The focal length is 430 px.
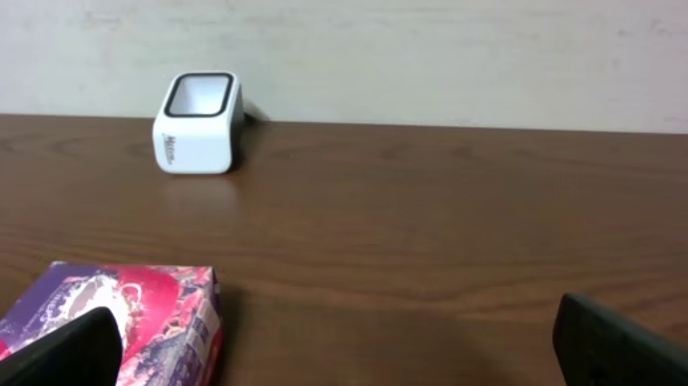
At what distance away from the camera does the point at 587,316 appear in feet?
0.276

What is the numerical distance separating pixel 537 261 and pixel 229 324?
253mm

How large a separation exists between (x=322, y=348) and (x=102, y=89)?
542 millimetres

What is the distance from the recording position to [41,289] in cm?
25.6

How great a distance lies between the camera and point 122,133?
0.590m

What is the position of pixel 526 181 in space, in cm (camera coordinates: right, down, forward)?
(19.8, -1.3, 47.3)

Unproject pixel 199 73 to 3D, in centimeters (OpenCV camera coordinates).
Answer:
(-17.7, -14.7, 52.0)

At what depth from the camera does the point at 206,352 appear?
0.804ft

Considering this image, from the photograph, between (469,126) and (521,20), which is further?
(469,126)

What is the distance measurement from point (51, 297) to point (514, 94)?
0.546m

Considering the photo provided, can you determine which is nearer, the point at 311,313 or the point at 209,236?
the point at 311,313

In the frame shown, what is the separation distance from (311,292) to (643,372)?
0.918 feet

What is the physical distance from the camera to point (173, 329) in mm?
231

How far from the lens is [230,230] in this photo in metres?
0.403

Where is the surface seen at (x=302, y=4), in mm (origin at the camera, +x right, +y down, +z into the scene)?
(-53, -238, 535)

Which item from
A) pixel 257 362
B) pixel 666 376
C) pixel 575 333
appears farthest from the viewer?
pixel 257 362

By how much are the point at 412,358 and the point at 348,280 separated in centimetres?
8.3

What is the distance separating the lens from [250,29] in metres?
0.557

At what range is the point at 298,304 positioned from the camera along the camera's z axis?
0.325m

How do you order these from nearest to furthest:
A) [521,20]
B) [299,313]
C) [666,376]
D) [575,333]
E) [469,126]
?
[666,376] → [575,333] → [299,313] → [521,20] → [469,126]

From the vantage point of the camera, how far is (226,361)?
283 millimetres

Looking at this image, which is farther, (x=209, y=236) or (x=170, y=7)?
(x=170, y=7)

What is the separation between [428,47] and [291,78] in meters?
0.186
